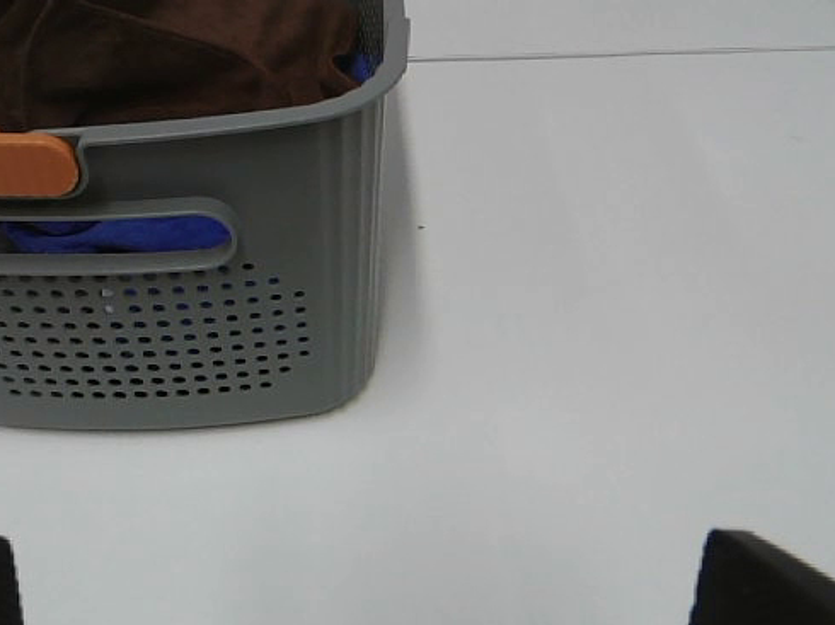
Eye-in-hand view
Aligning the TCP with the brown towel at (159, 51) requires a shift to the left.
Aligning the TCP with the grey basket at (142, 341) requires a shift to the left.
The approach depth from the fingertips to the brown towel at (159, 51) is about 38.9 centimetres.
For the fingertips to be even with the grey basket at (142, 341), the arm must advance 26.7 centimetres.
